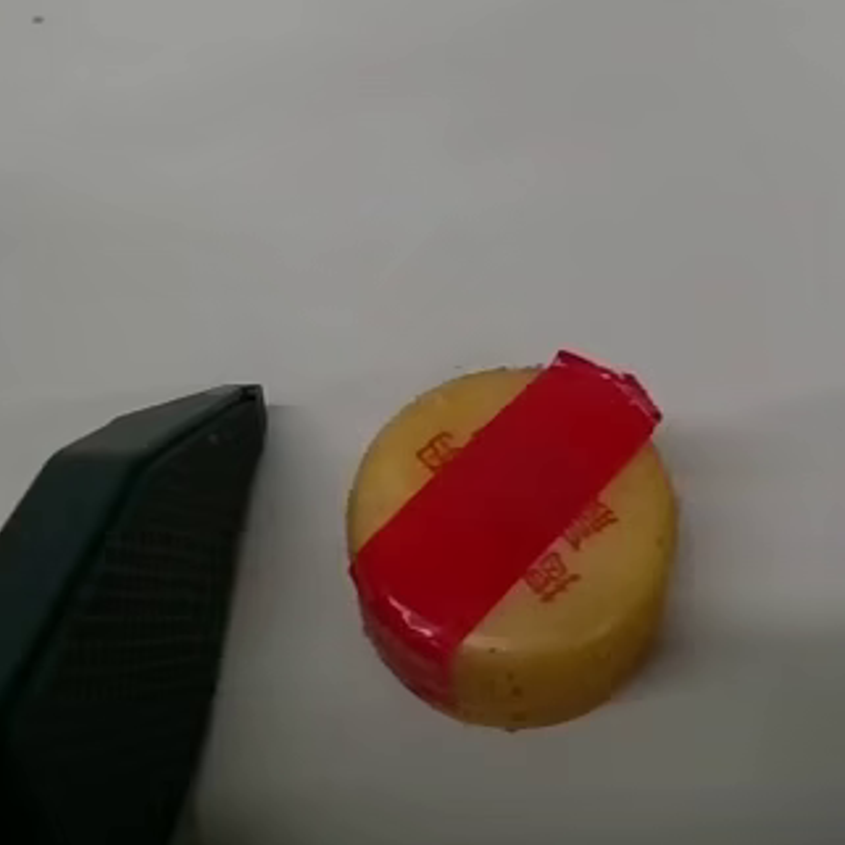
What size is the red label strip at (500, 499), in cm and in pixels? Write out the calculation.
Physical size ≈ 3.0 cm
Opposite edges: (381, 651), (603, 370)
Apparent size = √((603 − 381)² + (651 − 370)²) = 358 px
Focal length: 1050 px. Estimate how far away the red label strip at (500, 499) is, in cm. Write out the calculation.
Distance from the camera = focal length × physical size / apparent size = 1050 × 3.0 / 358 = 8.8 cm
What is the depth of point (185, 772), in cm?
8.0
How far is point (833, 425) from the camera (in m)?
0.10
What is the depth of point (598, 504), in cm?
8.4
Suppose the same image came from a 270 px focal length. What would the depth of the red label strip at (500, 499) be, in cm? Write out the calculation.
Distance from the camera = focal length × physical size / apparent size = 270 × 3.0 / 358 = 2.3 cm
